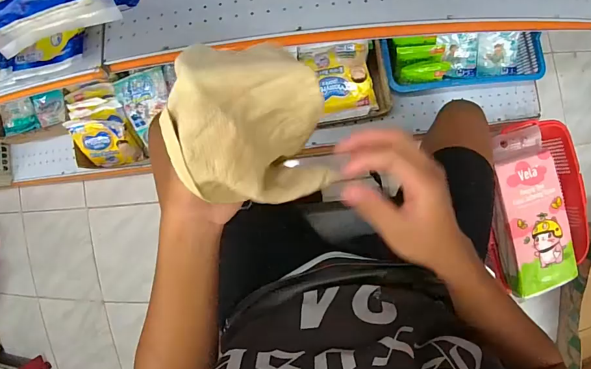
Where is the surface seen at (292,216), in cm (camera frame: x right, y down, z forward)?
(-0.5, 5.4, 67.2)

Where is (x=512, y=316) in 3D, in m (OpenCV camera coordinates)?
(0.221, 0.145, 0.353)

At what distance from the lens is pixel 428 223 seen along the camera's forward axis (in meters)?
0.315

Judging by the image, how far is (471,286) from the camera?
1.120ft

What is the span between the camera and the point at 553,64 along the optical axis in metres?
1.026

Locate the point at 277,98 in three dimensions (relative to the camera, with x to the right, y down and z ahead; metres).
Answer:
(-0.014, -0.064, 0.293)

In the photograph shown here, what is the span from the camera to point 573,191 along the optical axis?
83.6cm

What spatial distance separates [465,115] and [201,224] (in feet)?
1.919

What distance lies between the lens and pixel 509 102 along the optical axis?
86.4 cm

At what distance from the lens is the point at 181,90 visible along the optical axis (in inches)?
9.96

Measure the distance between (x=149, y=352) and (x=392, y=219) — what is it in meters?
0.265

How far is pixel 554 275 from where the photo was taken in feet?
2.434

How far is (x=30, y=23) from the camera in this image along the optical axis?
0.917 feet

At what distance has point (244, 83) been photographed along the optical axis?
0.262 metres

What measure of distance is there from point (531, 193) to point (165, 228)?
2.466ft
